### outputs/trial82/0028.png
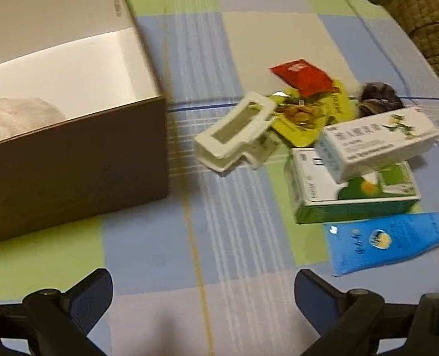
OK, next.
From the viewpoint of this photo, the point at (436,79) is 412 mm away.
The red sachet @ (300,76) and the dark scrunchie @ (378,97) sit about 90 mm from each other.
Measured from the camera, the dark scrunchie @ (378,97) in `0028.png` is 336 mm away.
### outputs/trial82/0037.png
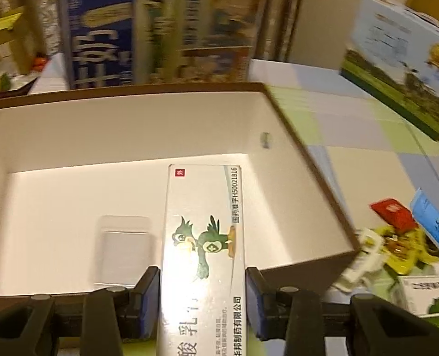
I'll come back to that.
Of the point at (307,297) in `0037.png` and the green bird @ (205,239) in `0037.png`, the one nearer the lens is the point at (307,297) in `0037.png`.
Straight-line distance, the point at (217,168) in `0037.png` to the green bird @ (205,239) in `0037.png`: 41 mm.
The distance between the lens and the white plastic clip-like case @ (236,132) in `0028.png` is 300 mm.
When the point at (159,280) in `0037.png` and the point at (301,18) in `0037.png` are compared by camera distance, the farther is the point at (301,18) in `0037.png`.
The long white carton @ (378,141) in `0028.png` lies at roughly 262 mm from the camera.
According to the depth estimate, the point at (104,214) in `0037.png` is 382 mm from the camera.
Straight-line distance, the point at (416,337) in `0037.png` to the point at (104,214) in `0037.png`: 366 mm.
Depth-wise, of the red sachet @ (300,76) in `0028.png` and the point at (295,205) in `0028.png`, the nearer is the point at (295,205) in `0028.png`.
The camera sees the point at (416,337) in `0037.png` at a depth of 63 mm.
